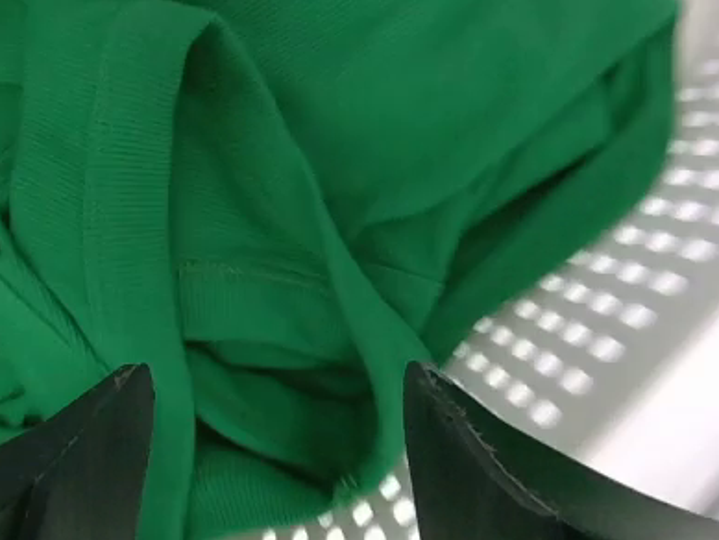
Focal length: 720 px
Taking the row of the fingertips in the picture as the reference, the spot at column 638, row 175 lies above it.
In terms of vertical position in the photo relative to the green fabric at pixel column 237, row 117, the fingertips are further down.
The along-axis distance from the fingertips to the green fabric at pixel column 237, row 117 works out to 3.0 inches.
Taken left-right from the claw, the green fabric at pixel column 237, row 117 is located 0.4 inches to the left.
